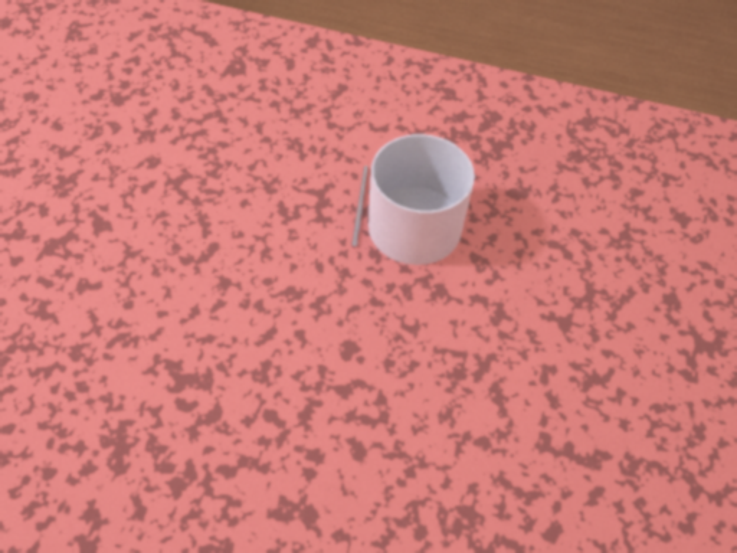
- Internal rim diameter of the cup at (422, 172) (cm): 7
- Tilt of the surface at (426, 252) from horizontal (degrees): 89
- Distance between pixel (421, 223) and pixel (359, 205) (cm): 8
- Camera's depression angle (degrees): 56
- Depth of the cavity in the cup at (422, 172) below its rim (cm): 5
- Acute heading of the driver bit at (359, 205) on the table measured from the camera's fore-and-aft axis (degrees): 4
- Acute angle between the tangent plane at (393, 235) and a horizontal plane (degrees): 90
